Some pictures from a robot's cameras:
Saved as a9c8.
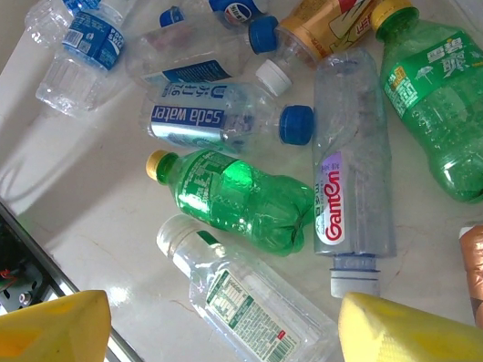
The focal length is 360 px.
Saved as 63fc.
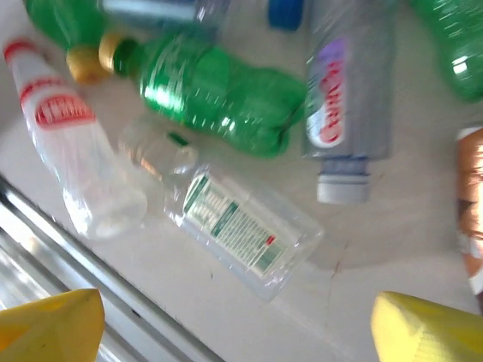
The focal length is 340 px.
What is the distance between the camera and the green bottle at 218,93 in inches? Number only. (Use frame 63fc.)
8.6
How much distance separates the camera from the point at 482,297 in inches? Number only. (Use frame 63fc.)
7.8
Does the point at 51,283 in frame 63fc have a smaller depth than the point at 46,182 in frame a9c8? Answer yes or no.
yes
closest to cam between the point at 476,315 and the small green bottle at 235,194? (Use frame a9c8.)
point at 476,315
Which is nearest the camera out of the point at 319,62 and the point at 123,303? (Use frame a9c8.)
point at 319,62
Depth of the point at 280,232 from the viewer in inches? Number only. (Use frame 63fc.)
8.0
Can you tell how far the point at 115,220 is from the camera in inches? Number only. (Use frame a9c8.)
15.5
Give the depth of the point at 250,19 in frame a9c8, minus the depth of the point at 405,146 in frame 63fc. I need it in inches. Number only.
4.8
